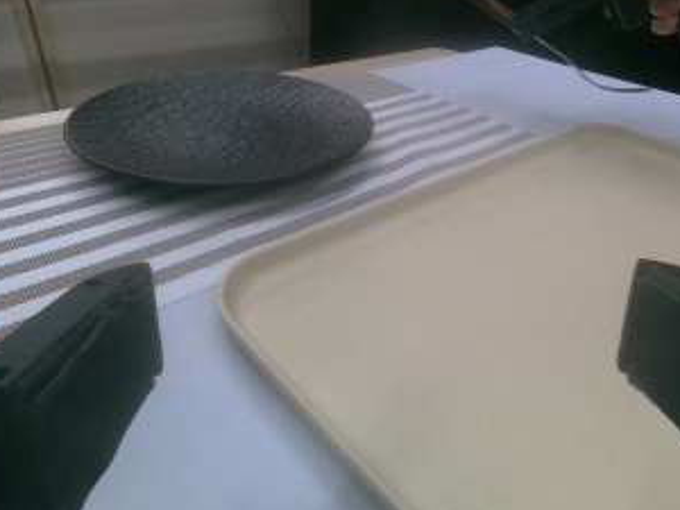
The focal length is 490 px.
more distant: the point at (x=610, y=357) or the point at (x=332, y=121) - the point at (x=332, y=121)
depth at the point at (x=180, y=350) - 199 millimeters
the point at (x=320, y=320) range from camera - 216 millimeters
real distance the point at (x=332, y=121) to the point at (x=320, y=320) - 203 millimeters
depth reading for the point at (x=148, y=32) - 1406 millimeters
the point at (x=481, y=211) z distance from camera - 301 millimeters
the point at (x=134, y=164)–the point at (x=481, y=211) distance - 211 millimeters
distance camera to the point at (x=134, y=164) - 292 millimeters
